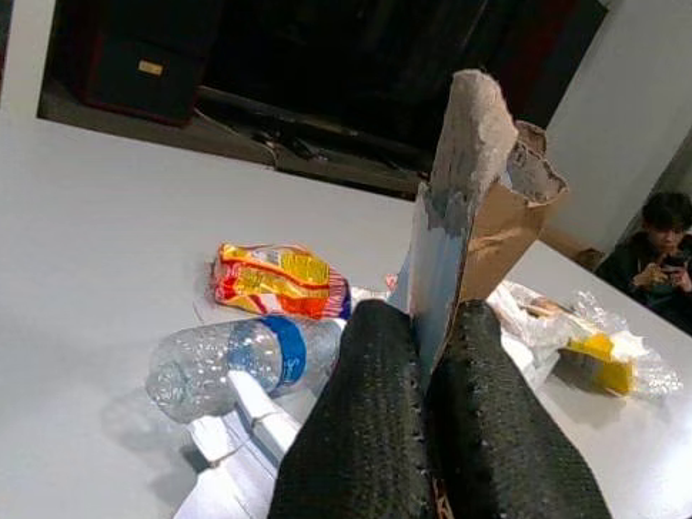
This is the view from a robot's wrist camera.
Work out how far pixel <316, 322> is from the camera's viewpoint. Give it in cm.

43.6 cm

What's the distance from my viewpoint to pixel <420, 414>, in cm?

6.4 cm

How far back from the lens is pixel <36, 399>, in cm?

31.7 cm

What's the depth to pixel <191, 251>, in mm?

548 mm

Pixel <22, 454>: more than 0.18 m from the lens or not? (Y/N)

Y

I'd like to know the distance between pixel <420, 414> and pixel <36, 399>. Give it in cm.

31.4 cm

